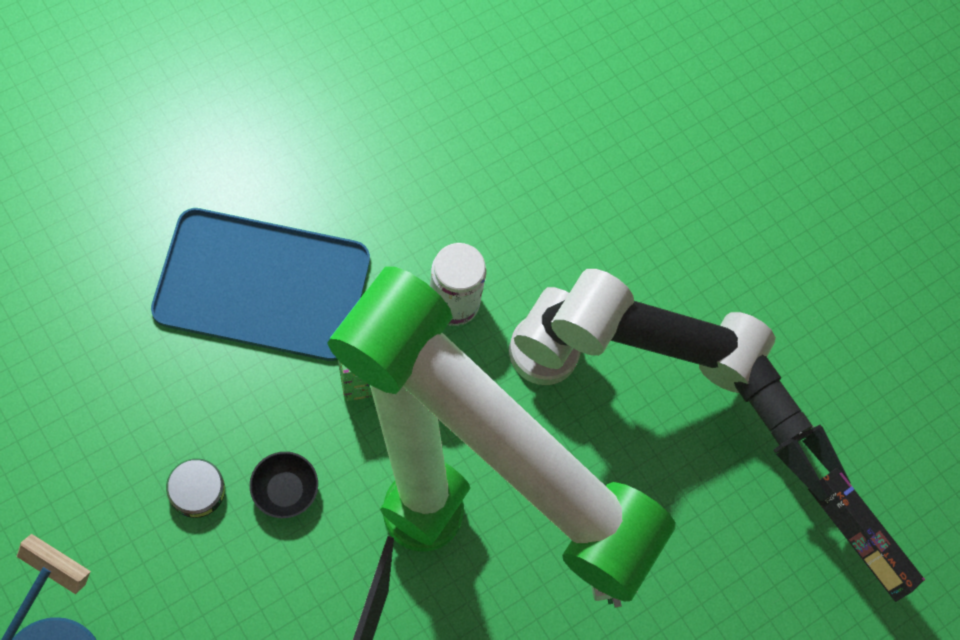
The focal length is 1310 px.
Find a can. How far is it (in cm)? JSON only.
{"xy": [195, 488], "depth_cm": 195.3}
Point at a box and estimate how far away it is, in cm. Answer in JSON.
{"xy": [868, 536], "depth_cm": 189.9}
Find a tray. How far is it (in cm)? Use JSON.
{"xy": [258, 282], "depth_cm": 211.6}
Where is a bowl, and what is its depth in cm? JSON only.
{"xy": [283, 484], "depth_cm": 199.7}
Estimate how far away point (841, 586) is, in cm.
201.5
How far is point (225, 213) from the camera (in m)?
2.143
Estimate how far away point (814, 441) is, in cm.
199.3
